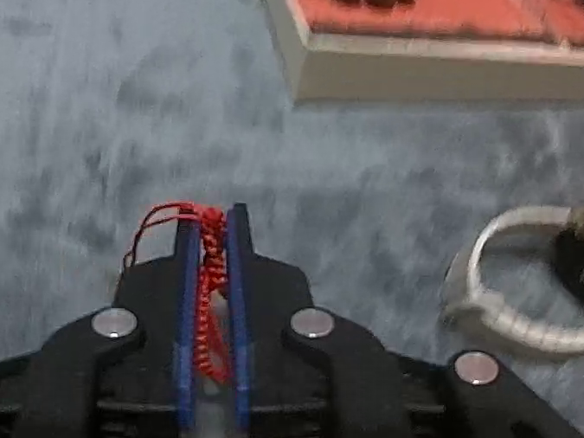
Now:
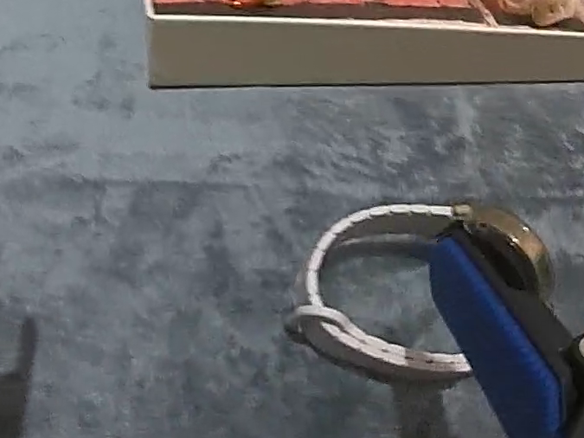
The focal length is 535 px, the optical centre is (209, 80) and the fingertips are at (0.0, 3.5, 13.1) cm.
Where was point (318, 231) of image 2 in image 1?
[464, 236]
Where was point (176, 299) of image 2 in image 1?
[352, 297]
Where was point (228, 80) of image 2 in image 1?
[362, 98]
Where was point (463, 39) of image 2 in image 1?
[551, 63]
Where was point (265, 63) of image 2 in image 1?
[397, 84]
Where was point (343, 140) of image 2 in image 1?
[464, 156]
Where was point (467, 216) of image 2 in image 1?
[579, 223]
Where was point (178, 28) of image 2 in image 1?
[328, 51]
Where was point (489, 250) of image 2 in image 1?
out of view
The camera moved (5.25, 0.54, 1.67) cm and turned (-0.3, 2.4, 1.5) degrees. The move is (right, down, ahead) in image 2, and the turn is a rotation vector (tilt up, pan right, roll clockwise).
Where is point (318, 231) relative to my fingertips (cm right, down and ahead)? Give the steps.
Match in image 1: (464, 236)
Lens distortion: too large to triangulate
Depth by eye: about 17.3 cm
Right of the camera: about 3.7 cm
Down from the camera: about 5.1 cm
Offset = (right, down, depth) - fingertips = (3.7, 5.1, 17.3) - (0.0, 3.5, 13.1) = (3.7, 1.6, 4.2) cm
Between the fingers? no
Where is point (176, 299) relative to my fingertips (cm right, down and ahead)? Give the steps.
Match in image 1: (352, 297)
Lens distortion: too large to triangulate
Depth by eye: about 15.1 cm
Right of the camera: about -1.0 cm
Down from the camera: about 6.6 cm
Offset = (right, down, depth) - fingertips = (-1.0, 6.6, 15.1) - (0.0, 3.5, 13.1) = (-1.0, 3.1, 2.0) cm
Between the fingers? no
